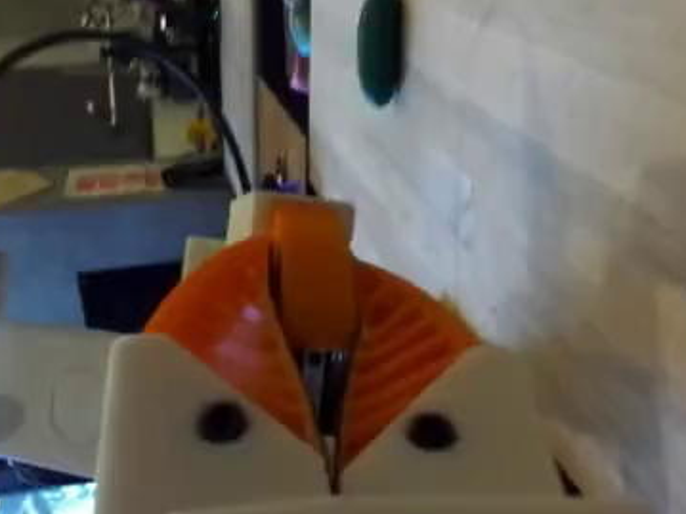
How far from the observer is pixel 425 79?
0.497m

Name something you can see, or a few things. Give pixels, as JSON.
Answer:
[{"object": "orange wedge", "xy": [314, 278]}]

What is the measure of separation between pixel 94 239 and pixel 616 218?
3198mm

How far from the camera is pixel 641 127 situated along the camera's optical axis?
0.926 feet

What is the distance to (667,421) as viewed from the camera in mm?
285

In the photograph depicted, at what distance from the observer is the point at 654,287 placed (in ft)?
0.933

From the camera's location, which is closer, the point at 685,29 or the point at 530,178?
the point at 685,29

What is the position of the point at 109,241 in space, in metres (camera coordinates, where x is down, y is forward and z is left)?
(-0.073, 3.252, 1.096)

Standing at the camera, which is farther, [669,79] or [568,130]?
[568,130]

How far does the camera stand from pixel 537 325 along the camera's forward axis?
377 millimetres

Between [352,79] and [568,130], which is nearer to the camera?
[568,130]

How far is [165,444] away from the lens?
0.136 meters

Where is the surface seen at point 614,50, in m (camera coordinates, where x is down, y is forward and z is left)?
(-0.086, 0.293, -0.113)

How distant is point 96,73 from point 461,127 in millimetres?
5236

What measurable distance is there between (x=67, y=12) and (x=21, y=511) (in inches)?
153.45

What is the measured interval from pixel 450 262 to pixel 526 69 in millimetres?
161

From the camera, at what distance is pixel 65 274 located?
3273mm

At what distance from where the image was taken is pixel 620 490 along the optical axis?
1.054ft
